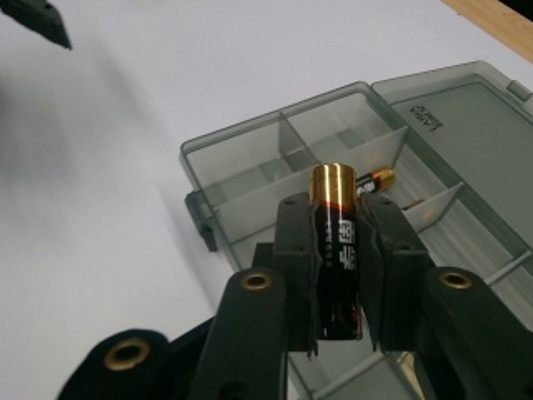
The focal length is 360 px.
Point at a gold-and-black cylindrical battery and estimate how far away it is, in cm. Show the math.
Pixel: (332, 179)
Edges: (332, 163), (338, 338)
Apparent span = √((338 − 332)² + (338 − 163)²) = 175 px
True span ≈ 4.6 cm
Depth = focal length × true span / apparent span = 360 × 4.6 / 175 = 9.5 cm
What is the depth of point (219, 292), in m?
0.201
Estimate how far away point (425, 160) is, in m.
0.222
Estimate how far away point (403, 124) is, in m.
0.222
